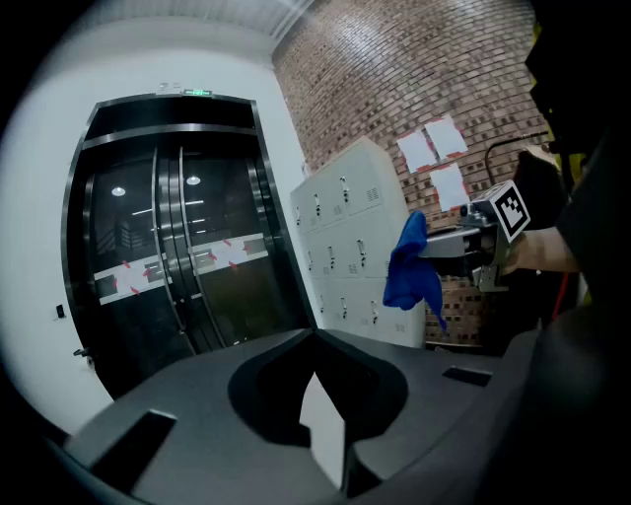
Q: Now find how far the cloth near (408,264) is from pixel (230,164). Tell me briefly.
A: About 1802 millimeters, straight-line.
Q: I'm trying to figure out if pixel (337,253) or the cloth near (408,264) is closer to the camera. Which? Tell me briefly.
A: Going with the cloth near (408,264).
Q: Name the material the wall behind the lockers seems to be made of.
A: Brick
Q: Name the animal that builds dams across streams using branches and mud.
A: The beaver
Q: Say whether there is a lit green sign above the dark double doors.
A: Yes, there is.
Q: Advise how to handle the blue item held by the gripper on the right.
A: Keep a gentle but steady grip on it so that it doesn't slip or snag.
